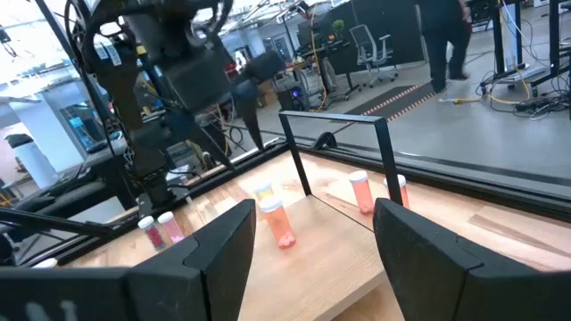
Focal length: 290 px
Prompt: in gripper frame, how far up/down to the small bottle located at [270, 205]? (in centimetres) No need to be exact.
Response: down: 12

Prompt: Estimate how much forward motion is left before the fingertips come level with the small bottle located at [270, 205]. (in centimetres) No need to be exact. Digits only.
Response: 22

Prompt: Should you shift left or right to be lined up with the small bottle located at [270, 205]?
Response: left

